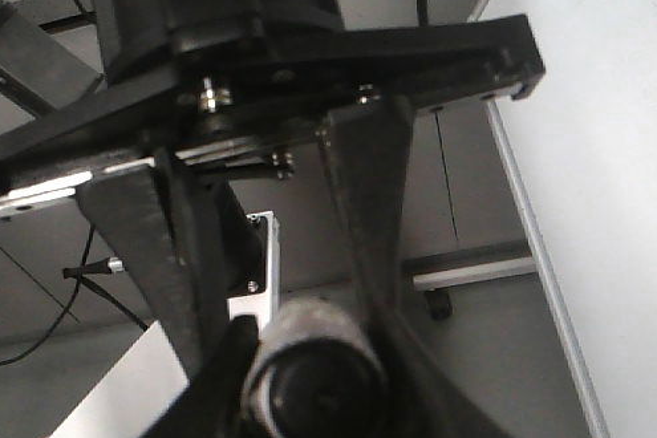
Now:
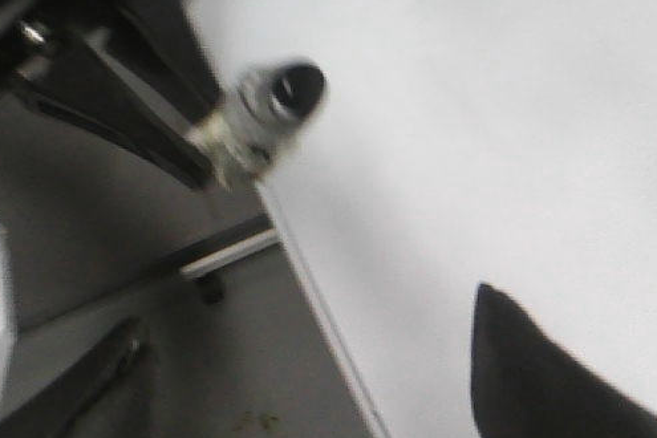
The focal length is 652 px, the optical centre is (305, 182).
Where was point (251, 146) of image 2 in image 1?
moved
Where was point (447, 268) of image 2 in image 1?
out of view
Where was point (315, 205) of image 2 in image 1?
[608, 270]
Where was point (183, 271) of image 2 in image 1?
[415, 280]
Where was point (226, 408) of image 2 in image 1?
hidden
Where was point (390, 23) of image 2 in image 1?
out of view
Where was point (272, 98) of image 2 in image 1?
moved
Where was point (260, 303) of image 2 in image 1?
[490, 333]
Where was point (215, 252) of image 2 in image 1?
[452, 269]
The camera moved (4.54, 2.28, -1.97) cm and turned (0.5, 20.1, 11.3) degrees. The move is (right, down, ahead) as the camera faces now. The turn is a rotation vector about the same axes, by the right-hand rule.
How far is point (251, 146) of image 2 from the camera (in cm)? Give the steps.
Same point in image 1: it moved, so can't triangulate
Depth by eye ≈ 21.2 cm
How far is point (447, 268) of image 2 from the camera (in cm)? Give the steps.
Same point in image 1: out of view, so can't triangulate
Depth by eye ≈ 43.5 cm
